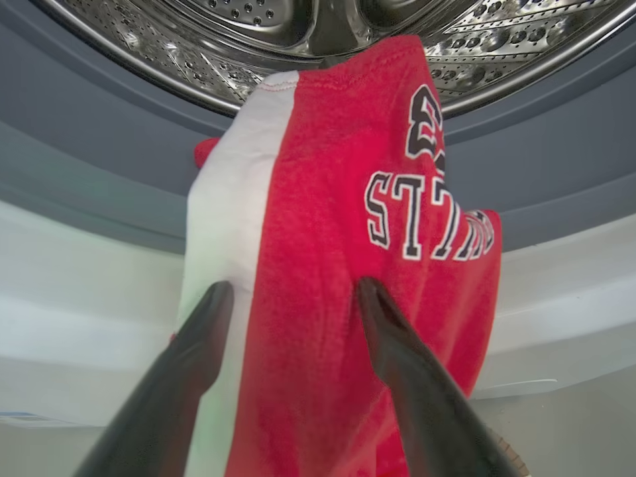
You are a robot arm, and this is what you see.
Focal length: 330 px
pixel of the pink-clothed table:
not in the image
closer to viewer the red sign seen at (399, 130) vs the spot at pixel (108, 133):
red sign not found
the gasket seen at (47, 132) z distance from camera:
0.081 m
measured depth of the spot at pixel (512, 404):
0.382 m
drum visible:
yes
